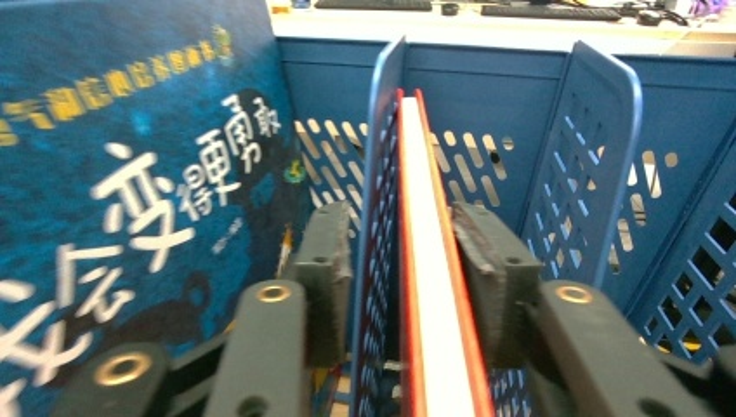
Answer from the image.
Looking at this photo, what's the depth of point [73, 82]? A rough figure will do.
4 inches
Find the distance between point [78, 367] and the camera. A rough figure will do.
4 inches
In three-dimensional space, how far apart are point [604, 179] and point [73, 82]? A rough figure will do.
6 inches
